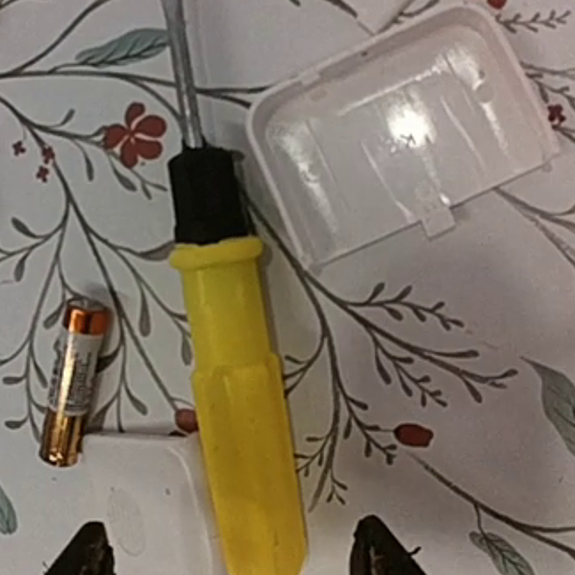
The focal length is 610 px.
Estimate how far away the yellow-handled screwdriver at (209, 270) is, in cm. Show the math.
Physical size ≈ 1.5 cm
Endpoints: (183, 274), (257, 263)
Size in the image = sqrt((257 - 183)^2 + (274 - 263)^2) = 75 px
Distance = focal length * physical size / size in the image = 610 * 1.5 / 75 = 12.2 cm
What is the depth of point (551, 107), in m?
0.110
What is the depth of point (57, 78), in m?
0.145
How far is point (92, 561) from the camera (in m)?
0.081
